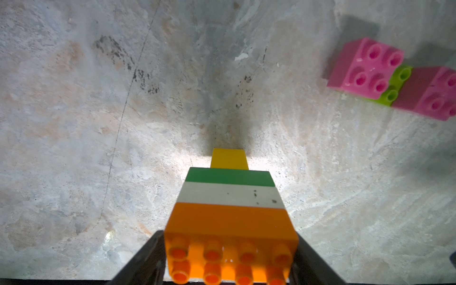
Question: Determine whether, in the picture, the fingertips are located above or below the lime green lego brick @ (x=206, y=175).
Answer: The fingertips appear below the lime green lego brick @ (x=206, y=175) in the picture.

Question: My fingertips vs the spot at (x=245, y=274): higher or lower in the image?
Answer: The fingertips are higher in the image.

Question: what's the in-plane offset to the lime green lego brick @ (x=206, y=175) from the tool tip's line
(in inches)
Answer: Move 0.5 in to the left and 0.7 in up.

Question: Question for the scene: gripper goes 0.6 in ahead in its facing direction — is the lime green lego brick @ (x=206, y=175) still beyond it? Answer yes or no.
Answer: yes

